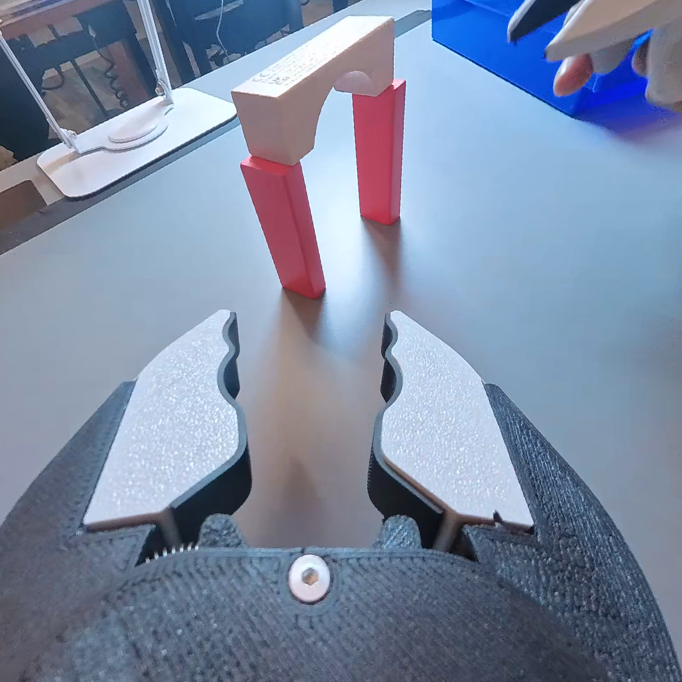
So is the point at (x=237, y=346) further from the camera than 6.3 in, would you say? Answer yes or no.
No

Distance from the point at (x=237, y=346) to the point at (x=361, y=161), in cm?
17.7 cm

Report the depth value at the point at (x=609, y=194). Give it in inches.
10.4 in

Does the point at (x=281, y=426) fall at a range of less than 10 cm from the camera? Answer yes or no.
No

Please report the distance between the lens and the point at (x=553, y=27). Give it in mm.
306 mm

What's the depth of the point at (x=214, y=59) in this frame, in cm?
182.0 cm

